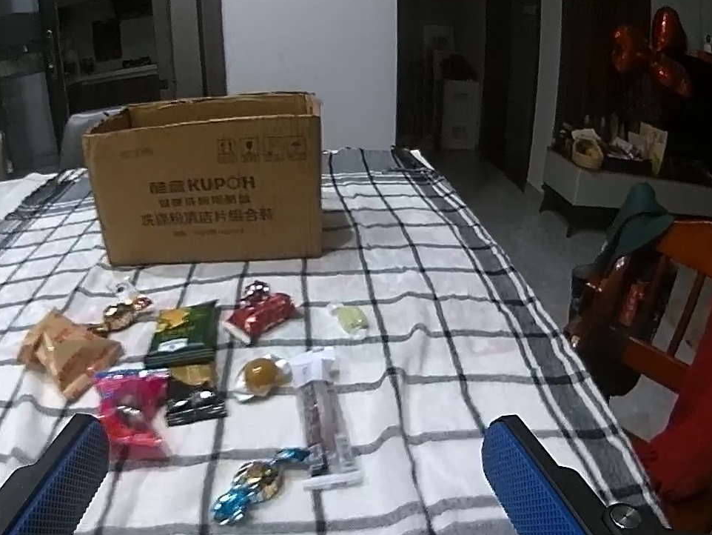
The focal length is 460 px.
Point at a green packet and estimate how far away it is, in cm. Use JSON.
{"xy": [184, 338], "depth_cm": 32.8}
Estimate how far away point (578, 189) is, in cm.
200.0
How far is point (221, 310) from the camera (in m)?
0.403
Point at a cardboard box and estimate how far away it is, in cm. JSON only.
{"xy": [192, 180], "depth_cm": 42.4}
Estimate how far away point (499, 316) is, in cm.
37.2
